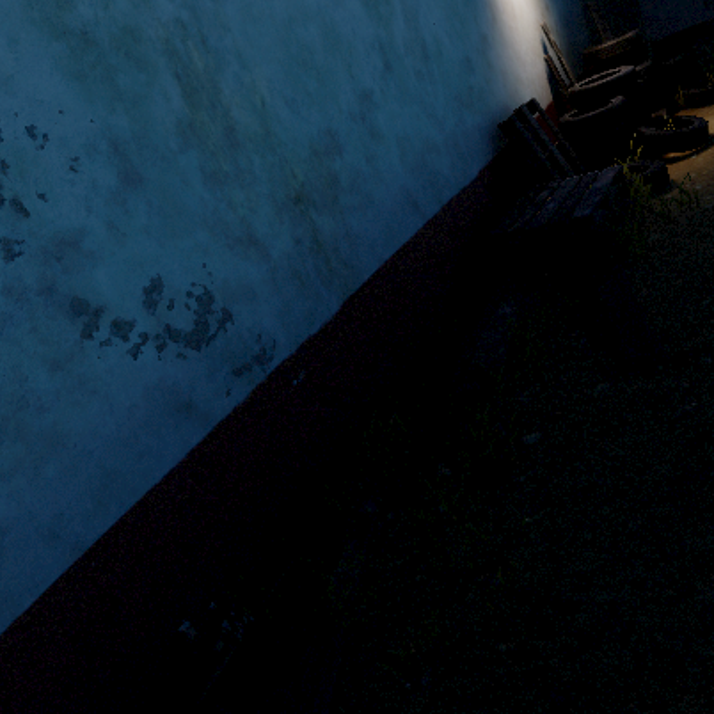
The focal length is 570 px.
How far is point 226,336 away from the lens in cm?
269

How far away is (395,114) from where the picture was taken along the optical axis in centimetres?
408

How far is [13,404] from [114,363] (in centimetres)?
41

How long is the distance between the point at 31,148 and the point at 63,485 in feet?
4.13

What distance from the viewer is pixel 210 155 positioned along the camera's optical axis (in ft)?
8.74

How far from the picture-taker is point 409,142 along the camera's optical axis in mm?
4210

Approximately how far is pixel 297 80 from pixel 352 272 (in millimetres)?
1183

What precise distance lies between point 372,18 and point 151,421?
10.7 ft

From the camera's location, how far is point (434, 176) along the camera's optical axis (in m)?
4.48

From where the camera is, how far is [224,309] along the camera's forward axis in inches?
106

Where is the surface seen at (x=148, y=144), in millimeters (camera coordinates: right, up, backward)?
(-934, 943, -2382)

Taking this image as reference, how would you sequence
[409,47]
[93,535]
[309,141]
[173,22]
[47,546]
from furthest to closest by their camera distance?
[409,47] → [309,141] → [173,22] → [93,535] → [47,546]

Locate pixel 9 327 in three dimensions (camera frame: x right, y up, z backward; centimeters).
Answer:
(-123, 11, -189)

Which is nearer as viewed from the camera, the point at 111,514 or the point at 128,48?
the point at 111,514

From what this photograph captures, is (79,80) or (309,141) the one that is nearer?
(79,80)

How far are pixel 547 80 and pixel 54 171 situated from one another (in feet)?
21.8

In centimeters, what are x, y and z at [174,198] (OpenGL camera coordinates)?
(-84, 73, -248)

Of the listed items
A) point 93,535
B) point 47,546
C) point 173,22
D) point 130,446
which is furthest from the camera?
point 173,22

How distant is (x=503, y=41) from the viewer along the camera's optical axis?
593 centimetres

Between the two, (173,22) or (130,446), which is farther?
(173,22)

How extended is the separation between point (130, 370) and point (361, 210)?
1964 millimetres

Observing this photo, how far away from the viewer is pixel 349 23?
368 cm

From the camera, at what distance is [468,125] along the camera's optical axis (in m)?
5.06
